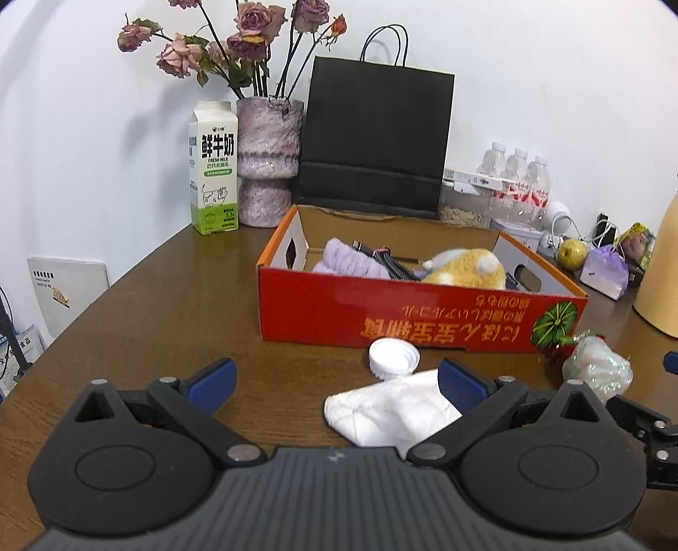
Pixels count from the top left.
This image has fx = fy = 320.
Which one is more distant from the lens: the brown desk at [148, 321] or the point at [595, 197]?
[a] the brown desk at [148, 321]
[b] the point at [595, 197]
Answer: [b]
What distance separates the brown desk at [148, 321] from the point at [525, 251]?
[a] 0.33 metres
[b] 0.66 metres
[c] 0.47 metres
Answer: [c]
What's the camera depth reading for the point at [422, 243]?
[a] 0.24 metres
[b] 0.13 metres
[c] 0.46 metres
Answer: [c]
Could you tell me how far apart the red cardboard box at [381, 313] and the folded white cloth at [385, 407] really are?
[a] 0.05 metres
[b] 0.08 metres
Answer: [b]
Work out how far the folded white cloth at [385, 407] is from the camera's viewpoint.
[a] 0.07 metres
[b] 0.19 metres
[c] 0.05 metres
[d] 0.12 metres
Answer: [b]
